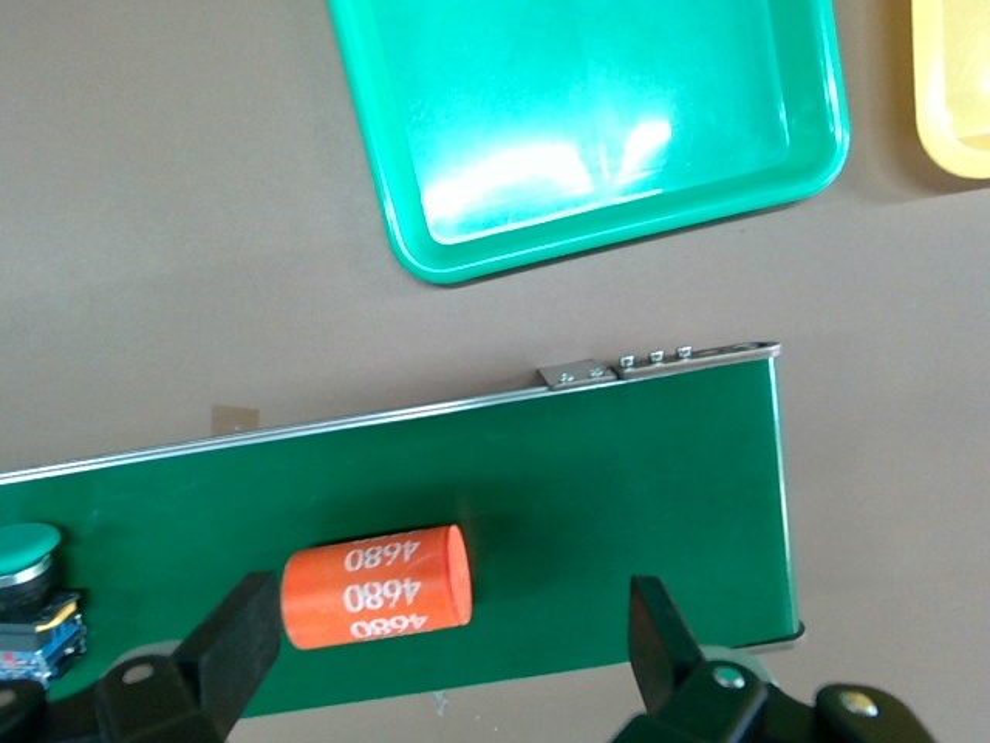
Compared to the green button, does the green tray located at (545, 130) lie to the left or the right in this wrist-camera image?
Answer: right
Which way does the green button have to go in the picture to reach the green tray located at (545, 130)? Up or down?
Answer: up
Someone wants to drag the yellow tray located at (950, 27) to the green tray located at (545, 130). Do they drag it right or left in the picture?
Answer: left
In this photo, which way must the yellow tray located at (950, 27) travel vertically to reach the green button: up or down?
Answer: down
Quick check: if the gripper pushes 100 millimeters straight ahead, do the fingertips stop short of the yellow tray located at (950, 27)?
Answer: yes
